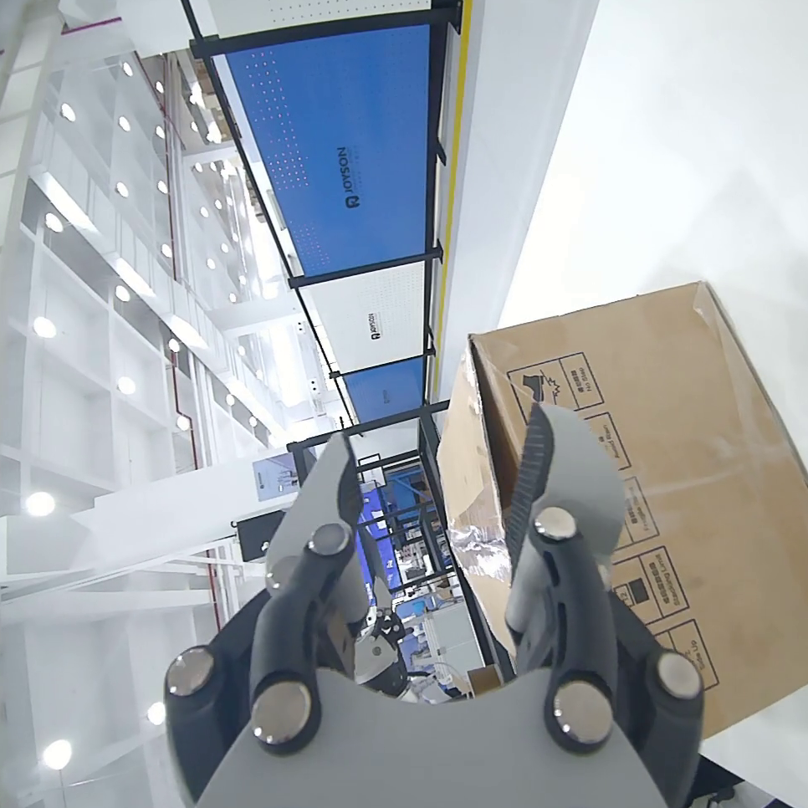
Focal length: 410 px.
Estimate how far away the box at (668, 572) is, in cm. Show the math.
Physical span ≈ 22.8 cm
Opposite edges: (537, 320), (745, 718)
Apparent span = √((745 − 537)² + (718 − 320)²) = 449 px
Distance = focal length × physical span ÷ apparent span = 410 × 22.8 ÷ 449 = 20.8 cm
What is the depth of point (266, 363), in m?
5.88
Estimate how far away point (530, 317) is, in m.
0.54
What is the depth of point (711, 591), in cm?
20.3
